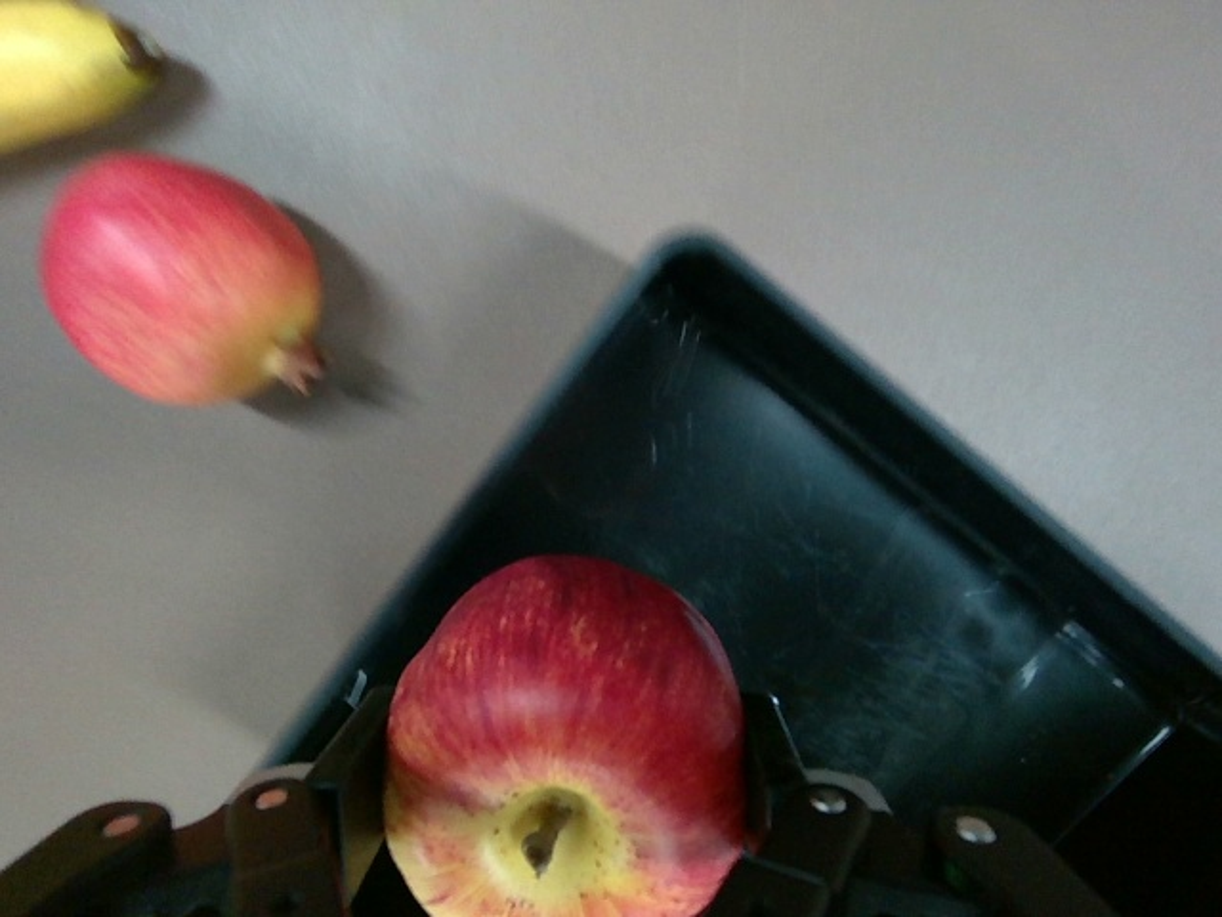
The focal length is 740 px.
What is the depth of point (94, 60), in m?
0.235
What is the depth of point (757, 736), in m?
0.136
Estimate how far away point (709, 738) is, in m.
0.127
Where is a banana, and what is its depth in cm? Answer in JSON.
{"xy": [79, 67], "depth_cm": 23.4}
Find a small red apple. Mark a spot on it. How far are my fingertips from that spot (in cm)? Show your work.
Where the fingertips would meet: pixel (570, 746), depth ≈ 16.4 cm
Small red apple: pixel (566, 730), depth ≈ 12.1 cm
Ahead = object depth - fingertip depth = 12.1 - 16.4 = -4.3 cm
Right of the fingertips ≈ 0.2 cm
Down from the fingertips ≈ -1.9 cm
Total distance = √(ahead² + right² + down²) = √((-4.3)² + 0.2² + (-1.9)²) = 4.7 cm
